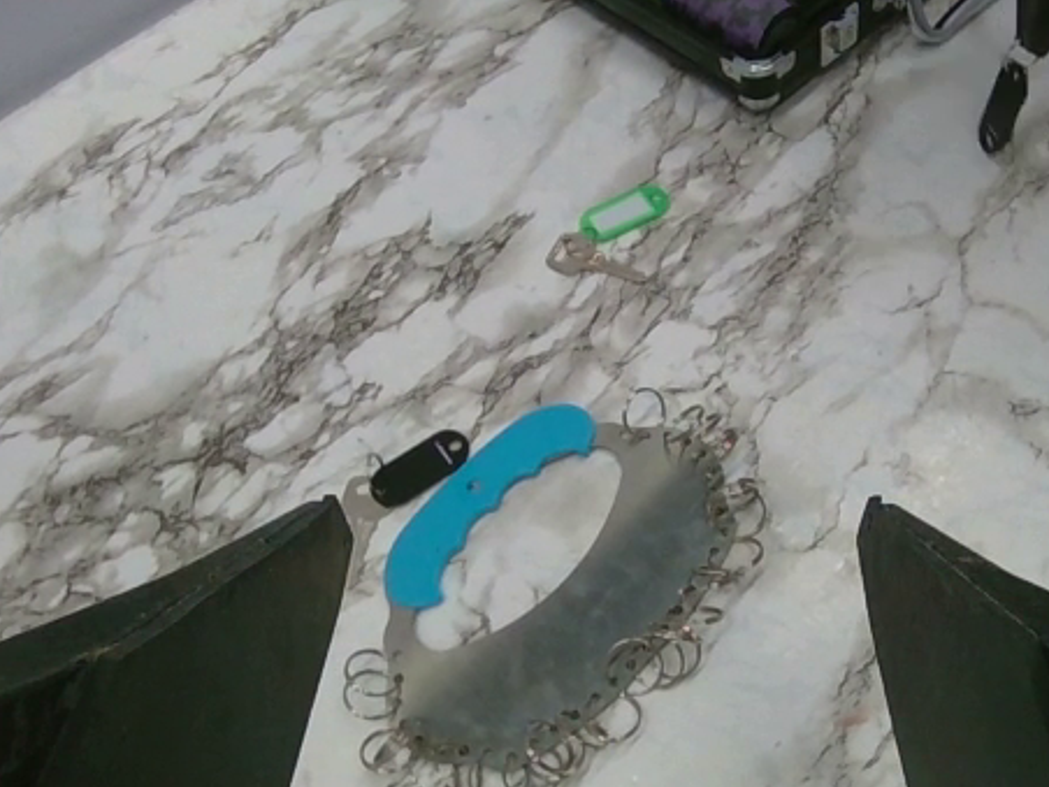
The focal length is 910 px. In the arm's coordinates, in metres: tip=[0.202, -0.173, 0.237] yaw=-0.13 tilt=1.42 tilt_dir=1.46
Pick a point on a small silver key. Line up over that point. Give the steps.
Small silver key: pixel (574, 256)
Going straight down, the gripper lands at: (704, 767)
Offset right in the image ≈ -0.056 m
Offset up in the image ≈ 0.248 m
Image right, in the arm's axes = (cos(yaw), sin(yaw)) = (cos(-0.13), sin(-0.13)) = (0.992, -0.130)
Image up, in the arm's axes = (-sin(yaw), cos(yaw)) = (0.130, 0.992)
Move = offset right × image right + offset up × image up = -0.056 × (0.992, -0.130) + 0.248 × (0.130, 0.992) = (-0.023, 0.253) m
New position = tip + move = (0.202, -0.173) + (-0.023, 0.253) = (0.179, 0.080) m
Distance to move = √((-0.023)² + 0.253²) = 0.254 m
Lined up to begin with (within 0.02 m)? 0.254 ≥ 0.02, so no
